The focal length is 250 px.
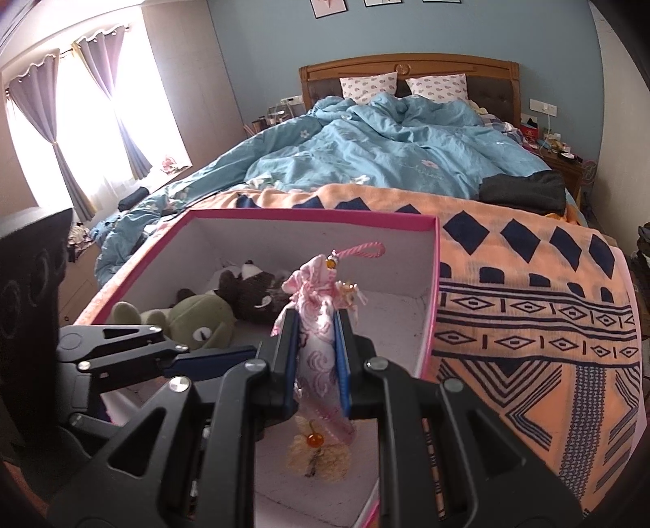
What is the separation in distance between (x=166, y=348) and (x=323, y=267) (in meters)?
0.102

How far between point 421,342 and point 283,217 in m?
0.176

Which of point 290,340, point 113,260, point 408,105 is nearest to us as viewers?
point 290,340

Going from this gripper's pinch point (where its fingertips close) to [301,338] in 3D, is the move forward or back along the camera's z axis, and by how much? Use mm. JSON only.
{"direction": "back", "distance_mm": 23}

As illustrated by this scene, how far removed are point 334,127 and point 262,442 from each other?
3.851ft

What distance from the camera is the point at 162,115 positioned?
179.2 cm

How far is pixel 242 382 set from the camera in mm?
69

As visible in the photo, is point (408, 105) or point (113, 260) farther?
point (408, 105)

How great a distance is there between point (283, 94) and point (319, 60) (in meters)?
0.528

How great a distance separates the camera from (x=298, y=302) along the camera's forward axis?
12.4cm

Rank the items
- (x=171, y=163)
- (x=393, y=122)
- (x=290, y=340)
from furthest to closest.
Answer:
(x=171, y=163)
(x=393, y=122)
(x=290, y=340)

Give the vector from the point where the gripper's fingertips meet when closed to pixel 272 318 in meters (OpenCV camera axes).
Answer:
(-0.042, 0.025, 0.102)

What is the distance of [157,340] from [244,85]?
9.279ft

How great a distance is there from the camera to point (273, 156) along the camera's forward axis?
104.8cm

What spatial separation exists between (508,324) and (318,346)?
20.8 centimetres

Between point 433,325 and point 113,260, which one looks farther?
point 113,260

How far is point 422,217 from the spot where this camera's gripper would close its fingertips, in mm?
110

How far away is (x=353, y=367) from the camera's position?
77mm

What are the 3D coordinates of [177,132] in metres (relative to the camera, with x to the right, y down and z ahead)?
(-1.308, -1.158, 1.906)

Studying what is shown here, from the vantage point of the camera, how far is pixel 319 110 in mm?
1352

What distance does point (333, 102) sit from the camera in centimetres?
138.0

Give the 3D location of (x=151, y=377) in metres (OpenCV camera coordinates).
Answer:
(-0.094, 0.071, 0.108)

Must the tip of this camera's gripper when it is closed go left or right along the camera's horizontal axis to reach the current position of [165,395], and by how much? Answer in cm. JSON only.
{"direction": "left", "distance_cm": 4.8}

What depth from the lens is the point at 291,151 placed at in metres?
1.062

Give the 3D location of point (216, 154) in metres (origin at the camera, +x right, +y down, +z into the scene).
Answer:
(-1.039, -1.048, 2.339)

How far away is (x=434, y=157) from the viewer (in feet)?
2.496

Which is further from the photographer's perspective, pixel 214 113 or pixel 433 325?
pixel 214 113
